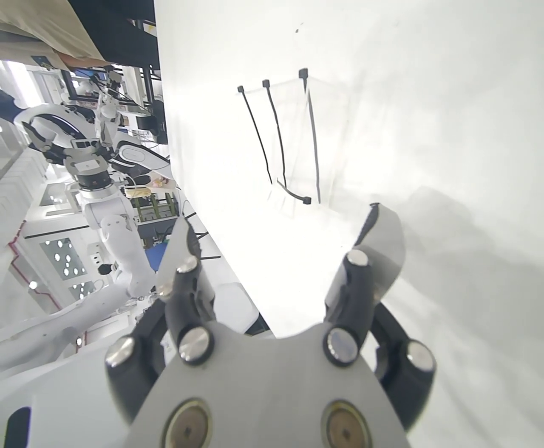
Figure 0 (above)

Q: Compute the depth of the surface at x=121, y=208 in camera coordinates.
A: 55.2 cm
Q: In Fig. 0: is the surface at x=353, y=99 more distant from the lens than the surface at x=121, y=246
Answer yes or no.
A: no
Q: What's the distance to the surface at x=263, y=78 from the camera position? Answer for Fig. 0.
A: 19.3 cm
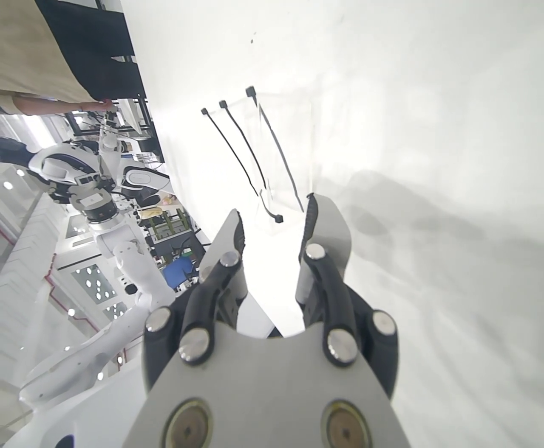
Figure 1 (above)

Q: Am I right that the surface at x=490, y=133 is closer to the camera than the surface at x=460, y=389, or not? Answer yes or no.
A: yes
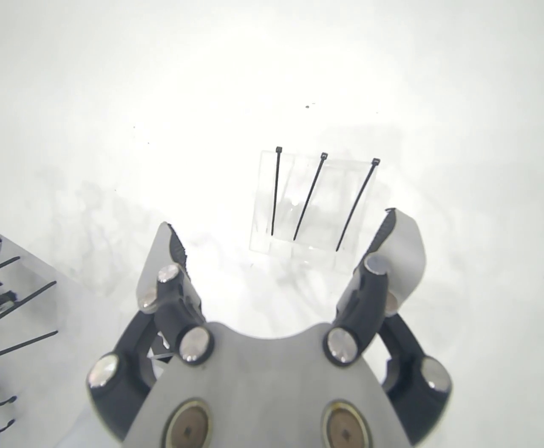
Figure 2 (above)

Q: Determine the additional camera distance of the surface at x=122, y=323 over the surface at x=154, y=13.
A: 11.6 cm
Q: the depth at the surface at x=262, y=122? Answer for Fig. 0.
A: 21.1 cm
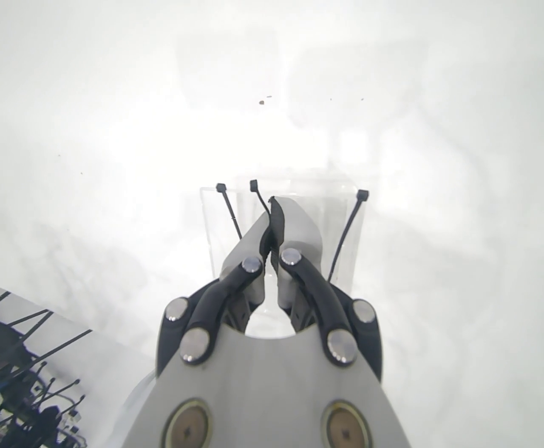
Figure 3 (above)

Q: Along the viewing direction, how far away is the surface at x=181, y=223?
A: 17.8 cm
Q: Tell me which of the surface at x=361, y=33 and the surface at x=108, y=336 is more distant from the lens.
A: the surface at x=108, y=336
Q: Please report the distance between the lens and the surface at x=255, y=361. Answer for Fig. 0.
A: 5.4 cm
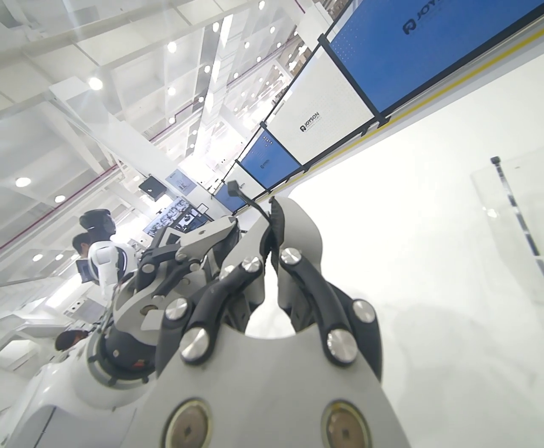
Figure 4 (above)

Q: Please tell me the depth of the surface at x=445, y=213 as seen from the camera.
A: 20.4 cm
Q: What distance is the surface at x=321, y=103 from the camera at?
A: 215.6 cm
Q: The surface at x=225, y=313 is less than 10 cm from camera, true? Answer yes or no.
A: yes
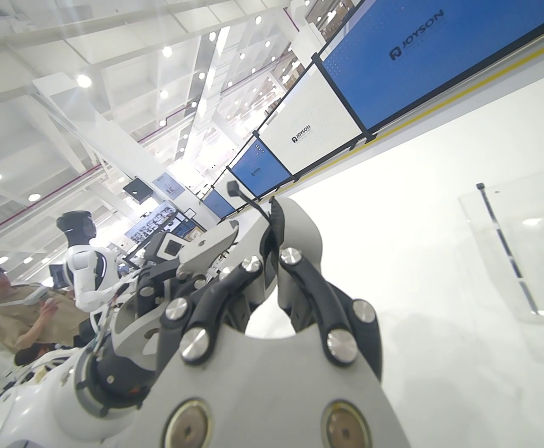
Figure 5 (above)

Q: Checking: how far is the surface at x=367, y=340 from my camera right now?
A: 6.2 cm
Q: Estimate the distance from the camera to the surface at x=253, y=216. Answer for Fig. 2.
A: 21.7 cm
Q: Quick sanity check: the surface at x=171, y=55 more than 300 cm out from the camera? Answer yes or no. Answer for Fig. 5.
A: yes
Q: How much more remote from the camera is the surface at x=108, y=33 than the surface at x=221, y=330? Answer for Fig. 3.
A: 6.5 cm
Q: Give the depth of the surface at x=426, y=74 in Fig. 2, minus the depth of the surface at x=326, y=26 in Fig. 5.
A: -443.1 cm
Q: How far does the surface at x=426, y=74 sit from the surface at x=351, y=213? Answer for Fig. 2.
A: 12.8 cm
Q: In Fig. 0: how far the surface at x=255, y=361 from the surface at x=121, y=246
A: 69.8 cm
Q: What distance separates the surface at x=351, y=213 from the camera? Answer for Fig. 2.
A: 18.6 cm
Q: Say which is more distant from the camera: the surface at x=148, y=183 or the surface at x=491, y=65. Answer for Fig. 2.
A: the surface at x=148, y=183
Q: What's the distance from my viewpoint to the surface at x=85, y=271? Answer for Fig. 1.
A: 425.0 cm
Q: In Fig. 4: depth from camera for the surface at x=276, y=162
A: 310.4 cm
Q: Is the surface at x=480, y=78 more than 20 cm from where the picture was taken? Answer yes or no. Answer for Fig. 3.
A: no
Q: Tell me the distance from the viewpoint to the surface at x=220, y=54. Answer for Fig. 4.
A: 444.7 cm
